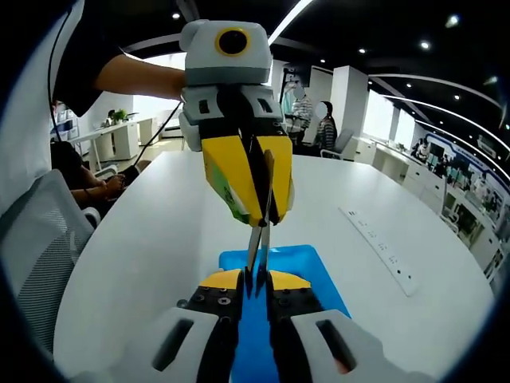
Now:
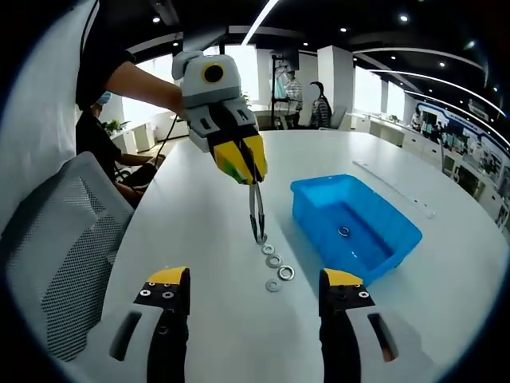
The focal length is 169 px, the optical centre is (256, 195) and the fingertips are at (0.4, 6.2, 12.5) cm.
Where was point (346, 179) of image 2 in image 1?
[304, 252]
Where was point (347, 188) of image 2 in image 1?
[303, 261]
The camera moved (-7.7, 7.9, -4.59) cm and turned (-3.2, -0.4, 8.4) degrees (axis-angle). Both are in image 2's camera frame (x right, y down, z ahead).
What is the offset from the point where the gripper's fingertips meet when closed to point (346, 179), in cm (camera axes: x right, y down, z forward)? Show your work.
Same point in image 1: (304, 252)
Lens distortion: too large to triangulate
Depth ≈ 25.4 cm
Right of the camera ≈ 15.1 cm
Down from the camera ≈ -2.6 cm
From the fingertips = (right, down, depth) - fingertips = (15.1, -2.6, 25.4) - (0.4, 6.2, 12.5) = (14.7, -8.8, 12.9) cm
Between the fingers? no
